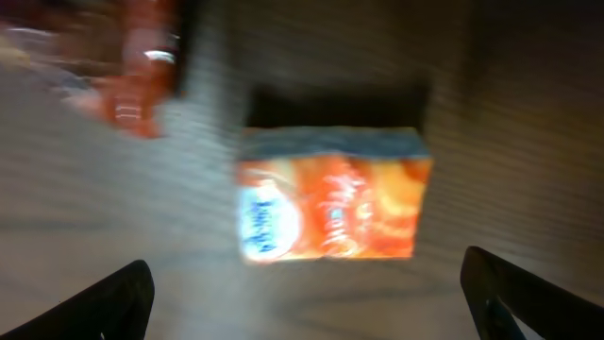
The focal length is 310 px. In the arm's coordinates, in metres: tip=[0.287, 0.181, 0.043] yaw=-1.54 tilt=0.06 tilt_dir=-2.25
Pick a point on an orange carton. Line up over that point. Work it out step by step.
Orange carton: at (330, 193)
Going straight down, the gripper lands at: (296, 240)
Gap right in the picture ≈ 0.012 m
Gap up in the picture ≈ 0.018 m
Picture right, in the arm's axes = (cos(yaw), sin(yaw)) = (cos(-1.54), sin(-1.54)) = (0.031, -1.000)
Picture up, in the arm's axes = (-sin(yaw), cos(yaw)) = (1.000, 0.031)
Move = gap right × picture right + gap up × picture up = 0.012 × (0.031, -1.000) + 0.018 × (1.000, 0.031) = (0.018, -0.011) m
Target = tip + move = (0.287, 0.181) + (0.018, -0.011) = (0.305, 0.170) m
Length of the move = √(0.018² + (-0.011)²) = 0.021 m
Already lined up (within 0.02 m)? 0.021 ≥ 0.02, so no
